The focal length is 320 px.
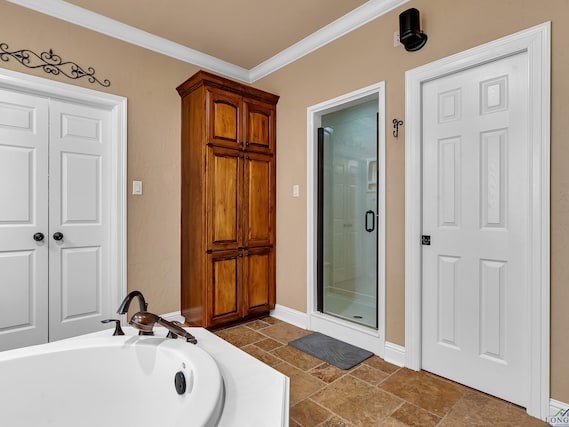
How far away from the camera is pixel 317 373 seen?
2.27m

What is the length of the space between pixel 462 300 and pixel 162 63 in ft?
10.7

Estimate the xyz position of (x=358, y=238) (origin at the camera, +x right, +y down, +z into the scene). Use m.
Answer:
(0.90, 0.30, 3.96)

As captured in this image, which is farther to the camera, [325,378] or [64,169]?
[64,169]

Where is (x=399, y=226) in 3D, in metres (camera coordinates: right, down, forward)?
(0.87, 0.10, 2.47)

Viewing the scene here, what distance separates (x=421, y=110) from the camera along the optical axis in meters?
2.35

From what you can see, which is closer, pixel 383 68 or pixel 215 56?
pixel 383 68

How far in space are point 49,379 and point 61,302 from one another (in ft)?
4.97

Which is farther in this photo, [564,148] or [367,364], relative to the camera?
[367,364]

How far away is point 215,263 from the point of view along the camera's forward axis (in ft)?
9.82

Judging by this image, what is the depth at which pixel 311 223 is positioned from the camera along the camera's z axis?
3144 millimetres

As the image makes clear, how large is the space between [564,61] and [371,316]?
2.50 meters

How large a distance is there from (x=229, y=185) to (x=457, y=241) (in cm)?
196

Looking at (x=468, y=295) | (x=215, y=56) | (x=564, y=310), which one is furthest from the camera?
(x=215, y=56)

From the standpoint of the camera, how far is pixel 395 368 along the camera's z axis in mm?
2372

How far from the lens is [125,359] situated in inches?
56.5

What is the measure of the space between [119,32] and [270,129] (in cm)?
163

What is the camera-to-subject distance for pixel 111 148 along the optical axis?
283 centimetres

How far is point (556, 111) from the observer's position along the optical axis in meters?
1.80

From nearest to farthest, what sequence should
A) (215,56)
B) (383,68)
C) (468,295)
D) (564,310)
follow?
1. (564,310)
2. (468,295)
3. (383,68)
4. (215,56)

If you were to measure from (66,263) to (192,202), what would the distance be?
1.16m

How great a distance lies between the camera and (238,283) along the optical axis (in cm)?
317

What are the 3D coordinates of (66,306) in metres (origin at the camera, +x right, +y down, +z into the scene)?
(-1.82, 0.77, 2.61)
